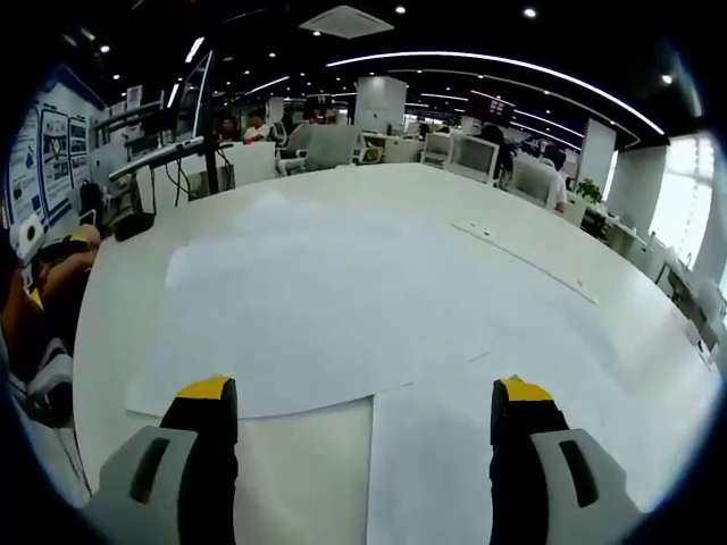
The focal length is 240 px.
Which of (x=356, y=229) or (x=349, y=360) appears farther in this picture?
(x=356, y=229)

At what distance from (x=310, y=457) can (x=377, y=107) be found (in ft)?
20.100

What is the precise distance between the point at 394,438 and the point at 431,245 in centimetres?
25.1

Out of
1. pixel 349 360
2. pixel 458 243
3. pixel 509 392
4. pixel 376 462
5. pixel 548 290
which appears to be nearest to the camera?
pixel 509 392

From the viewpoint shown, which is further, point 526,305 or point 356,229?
point 356,229

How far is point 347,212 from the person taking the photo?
1.259 ft

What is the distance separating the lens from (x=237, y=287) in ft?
0.694

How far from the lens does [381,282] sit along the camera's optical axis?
238 mm

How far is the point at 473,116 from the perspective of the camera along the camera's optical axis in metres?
2.156

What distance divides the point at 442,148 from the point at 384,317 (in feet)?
11.745

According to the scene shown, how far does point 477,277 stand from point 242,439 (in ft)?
0.903

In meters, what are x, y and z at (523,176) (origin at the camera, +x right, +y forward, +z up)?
(1.533, 1.786, 0.957)

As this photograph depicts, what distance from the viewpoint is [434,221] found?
1.270ft

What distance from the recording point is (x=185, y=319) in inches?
6.65

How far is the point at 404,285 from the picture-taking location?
0.237 meters

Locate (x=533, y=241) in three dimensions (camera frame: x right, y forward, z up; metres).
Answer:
(0.335, 0.384, 0.068)

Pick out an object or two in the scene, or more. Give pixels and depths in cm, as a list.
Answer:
- large sheet (318,301): 20.9 cm
- thin strip (525,261): 31.0 cm

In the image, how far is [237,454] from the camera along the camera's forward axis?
0.094 metres
